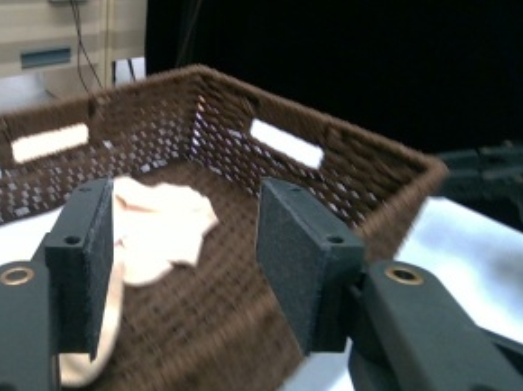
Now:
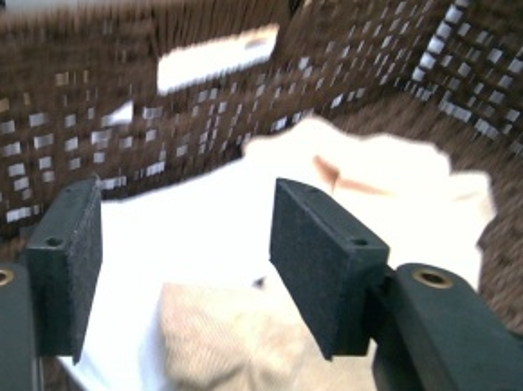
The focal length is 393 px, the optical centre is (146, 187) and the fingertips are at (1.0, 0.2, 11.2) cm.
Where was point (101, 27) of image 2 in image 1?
out of view
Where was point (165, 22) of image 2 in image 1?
[12, 123]
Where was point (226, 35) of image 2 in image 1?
[51, 129]
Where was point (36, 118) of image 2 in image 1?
out of view
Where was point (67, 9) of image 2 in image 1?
out of view
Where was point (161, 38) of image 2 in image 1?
[11, 132]
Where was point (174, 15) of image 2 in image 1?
[17, 120]
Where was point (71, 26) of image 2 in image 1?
out of view
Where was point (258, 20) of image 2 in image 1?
[69, 121]
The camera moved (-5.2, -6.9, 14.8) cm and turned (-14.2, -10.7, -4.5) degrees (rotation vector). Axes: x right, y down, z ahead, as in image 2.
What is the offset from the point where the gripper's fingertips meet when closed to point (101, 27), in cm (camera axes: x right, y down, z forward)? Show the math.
In image 1: out of view, so can't triangulate
Estimated depth ≈ 16.1 cm
Right of the camera = (x − centre x) × depth / focal length = (101 − 146) × 16.1 / 393 = -1.8 cm
Down from the camera = (y − centre y) × depth / focal length = (27 − 187) × 16.1 / 393 = -6.6 cm
From the fingertips = (right, down, depth) − fingertips = (-1.8, -6.6, 16.1) − (1.0, 0.2, 11.2) = (-2.8, -6.8, 4.9) cm
Between the fingers? no
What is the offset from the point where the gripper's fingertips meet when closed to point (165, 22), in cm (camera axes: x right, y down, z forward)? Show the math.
In image 1: (12, 123)
Lens distortion: small
Without the rotation = (12, 123) rotated by (14.2, 10.7, 4.5) degrees = (93, 14)
Shift in x = 93 − 165 = -72 px
Pixels from centre = 93 − 146 = -53 px
Depth = (focal length × move right − pixels from centre × move ahead) / shift = (393 × (-5.2) − (-53) × 14.8) / (-72) = (-2043.6 − (-784.4)) / (-72) = -1259.2 / (-72) = 17.5 cm
Right of the camera = (x − centre x) × depth / focal length = (165 − 146) × 17.5 / 393 = 0.8 cm
Down from the camera = (y − centre y) × depth / focal length = (22 − 187) × 17.5 / 393 = -7.3 cm
From the fingertips = (right, down, depth) − fingertips = (0.8, -7.3, 17.5) − (1.0, 0.2, 11.2) = (-0.2, -7.5, 6.3) cm
Between the fingers? no
